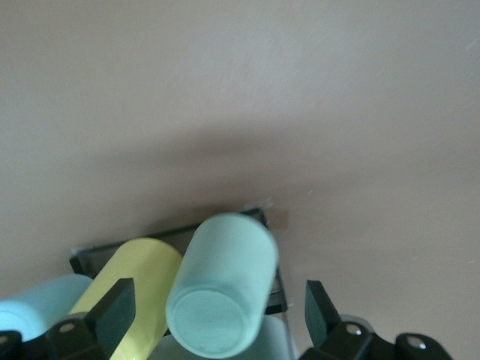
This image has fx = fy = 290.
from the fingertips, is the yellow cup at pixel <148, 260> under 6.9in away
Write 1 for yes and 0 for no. 1
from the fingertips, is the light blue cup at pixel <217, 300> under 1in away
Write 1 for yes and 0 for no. 1
